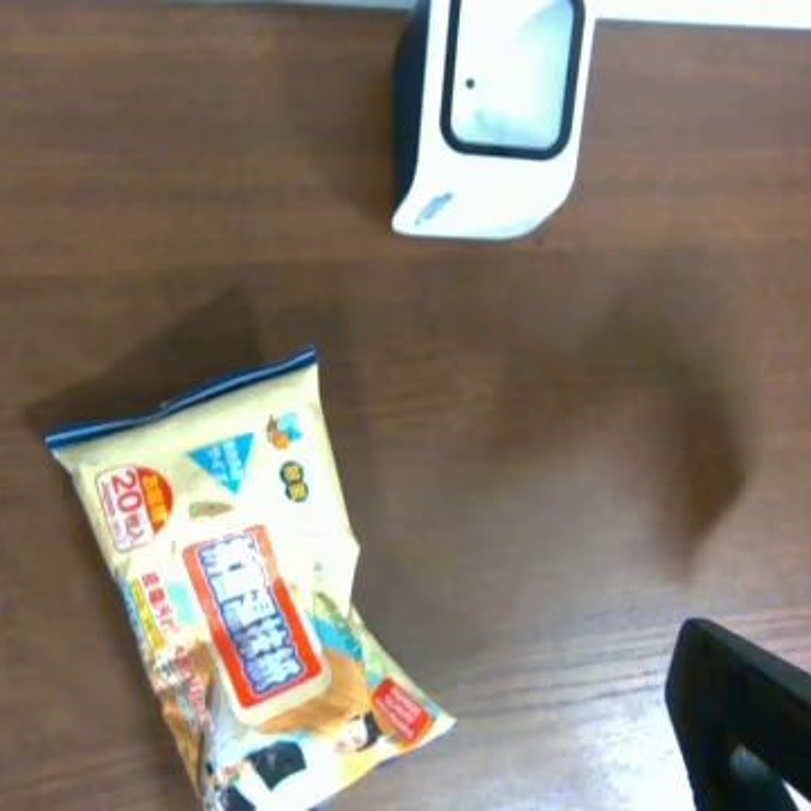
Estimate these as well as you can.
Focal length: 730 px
[INFO] the packet at x=206, y=476 lateral offset from jaws: Left by 2.1 in.
[INFO] axial distance tip to the packet at x=206, y=476: 9.1 in.
